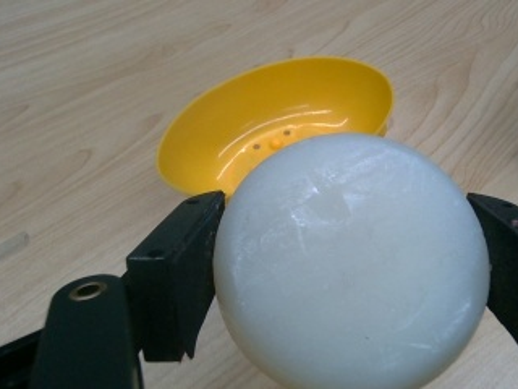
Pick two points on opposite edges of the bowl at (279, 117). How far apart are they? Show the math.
Real size: about 12.6 cm
Edge pixels: (159, 168), (383, 75)
Apparent size = sqrt((383 - 159)^2 + (168 - 75)^2) = 243 px
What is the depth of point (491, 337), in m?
0.18
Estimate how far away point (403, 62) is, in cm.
28.4
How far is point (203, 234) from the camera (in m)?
0.08
